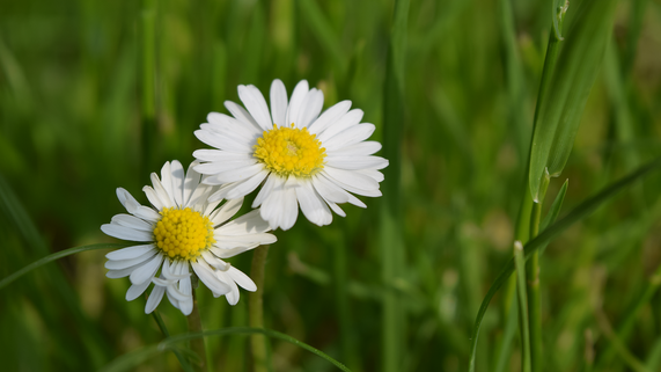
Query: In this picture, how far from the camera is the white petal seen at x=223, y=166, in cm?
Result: approximately 9.3cm
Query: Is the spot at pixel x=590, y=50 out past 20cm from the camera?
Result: no
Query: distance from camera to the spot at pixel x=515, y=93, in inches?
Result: approximately 5.1in
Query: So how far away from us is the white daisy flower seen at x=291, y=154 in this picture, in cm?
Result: approximately 9.5cm
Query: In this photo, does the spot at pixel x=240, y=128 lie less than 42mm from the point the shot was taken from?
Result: no
